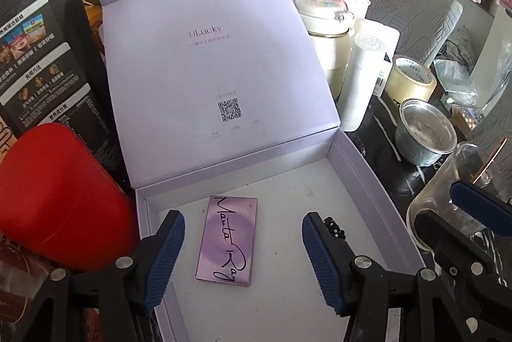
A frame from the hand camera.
(1) is the purple case at column 228, row 241 thinner than 2.2 cm across
(Y/N)
Solution: N
(2) How far apart, point to point, are the purple case at column 228, row 241 and the open lavender box at column 366, row 169 in centimetres?
Solution: Best guess: 15.1 cm.
(3) what is distance of the purple case at column 228, row 241 to the camera
In centimetres, please.
Solution: Estimated at 21.5 cm.
